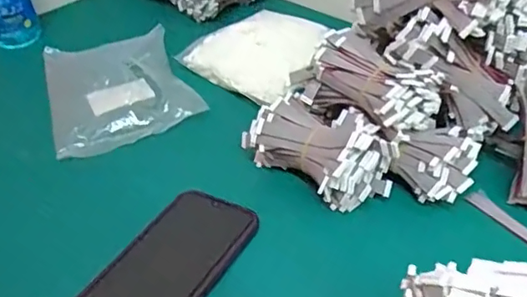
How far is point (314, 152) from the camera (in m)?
0.422
